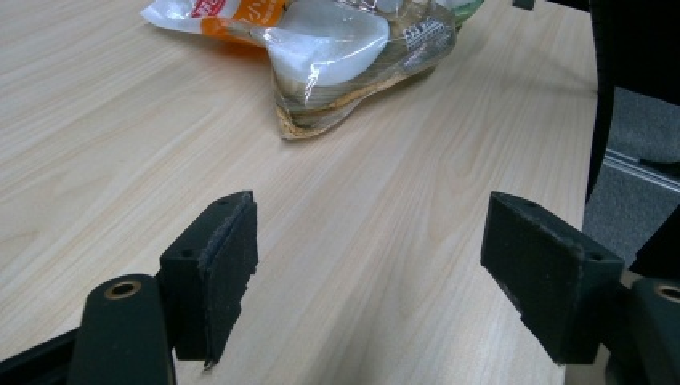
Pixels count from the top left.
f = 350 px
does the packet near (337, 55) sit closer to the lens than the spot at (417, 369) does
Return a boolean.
false

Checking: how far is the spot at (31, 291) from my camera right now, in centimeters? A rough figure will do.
15 cm, roughly.

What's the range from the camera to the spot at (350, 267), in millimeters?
166 mm or so.

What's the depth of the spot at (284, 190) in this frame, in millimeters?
Close to 192 mm.

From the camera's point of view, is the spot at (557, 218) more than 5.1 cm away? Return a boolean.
true

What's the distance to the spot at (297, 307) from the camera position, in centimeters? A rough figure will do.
It's about 15 cm away.

